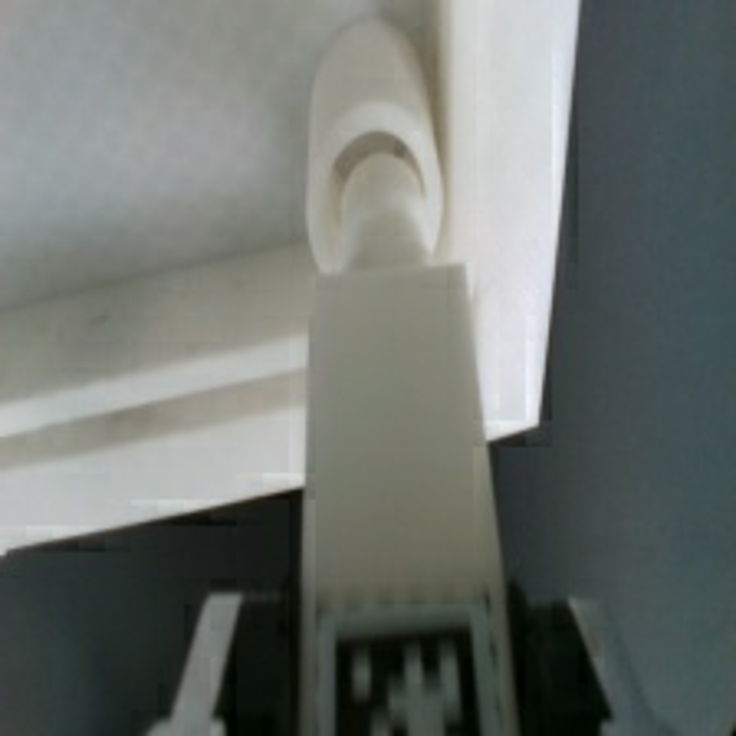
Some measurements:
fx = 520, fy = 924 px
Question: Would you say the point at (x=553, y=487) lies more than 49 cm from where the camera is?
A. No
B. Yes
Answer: A.

